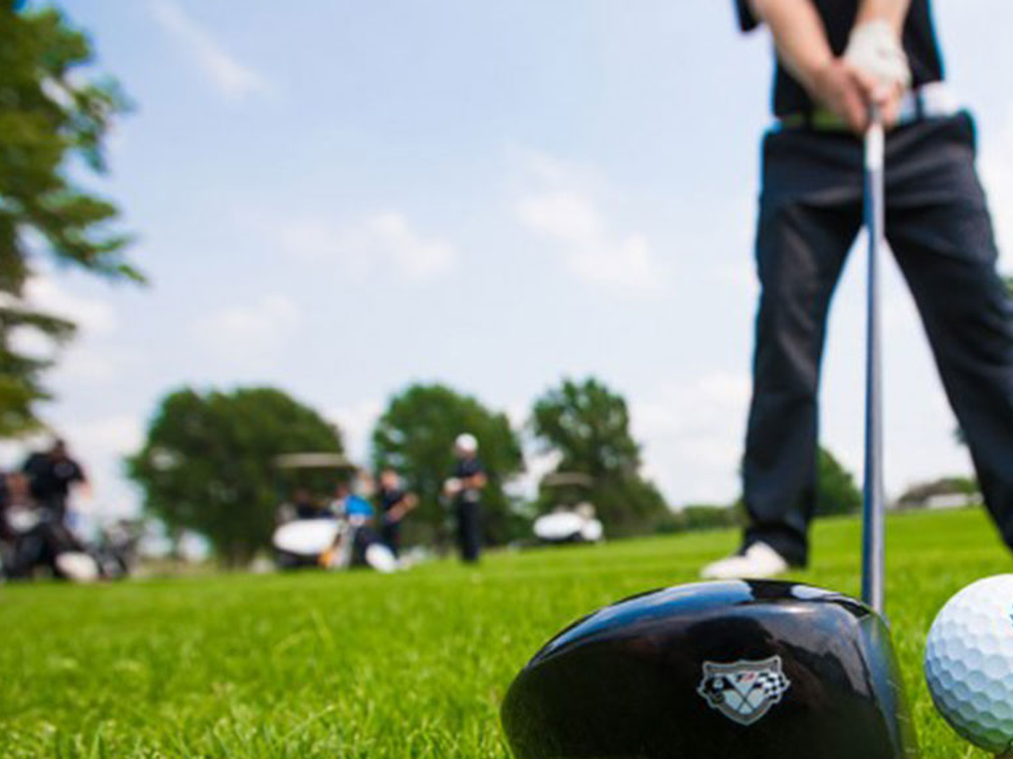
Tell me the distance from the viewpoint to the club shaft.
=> 1.54 m
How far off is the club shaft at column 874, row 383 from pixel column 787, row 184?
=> 0.99 m
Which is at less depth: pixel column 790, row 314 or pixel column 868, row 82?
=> Pixel column 868, row 82
